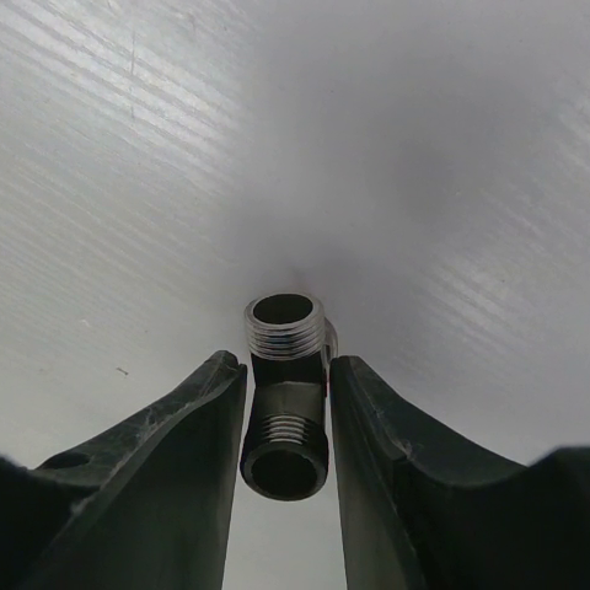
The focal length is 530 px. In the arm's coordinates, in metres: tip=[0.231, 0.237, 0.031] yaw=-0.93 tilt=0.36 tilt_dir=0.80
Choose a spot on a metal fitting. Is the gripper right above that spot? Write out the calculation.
Metal fitting: at (293, 344)
Going straight down, the gripper lands at: (285, 357)
Offset right in the image ≈ 0.003 m
Offset up in the image ≈ 0.015 m
Image right, in the arm's axes = (cos(yaw), sin(yaw)) = (cos(-0.93), sin(-0.93)) = (0.598, -0.802)
Image up, in the arm's axes = (-sin(yaw), cos(yaw)) = (0.802, 0.598)
Move = offset right × image right + offset up × image up = 0.003 × (0.598, -0.802) + 0.015 × (0.802, 0.598) = (0.014, 0.007) m
Target = tip + move = (0.231, 0.237) + (0.014, 0.007) = (0.245, 0.244) m
Distance to move = √(0.014² + 0.007²) = 0.016 m
Lined up (within 0.02 m)? 0.016 < 0.02, so yes
